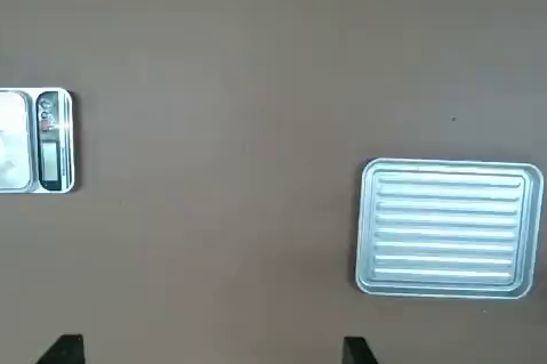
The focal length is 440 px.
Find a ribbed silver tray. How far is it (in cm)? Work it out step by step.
Pixel: (448, 228)
Opposite edges: (359, 225), (537, 232)
Apparent size = sqrt((537 - 359)**2 + (232 - 225)**2) = 178 px
Real size ~ 25.8 cm
Depth = focal length * real size / apparent size = 440 * 25.8 / 178 = 63.8 cm
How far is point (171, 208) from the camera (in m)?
0.65
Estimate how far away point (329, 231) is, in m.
0.65
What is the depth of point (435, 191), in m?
0.63
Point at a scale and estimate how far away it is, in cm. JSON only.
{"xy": [29, 120], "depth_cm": 61.8}
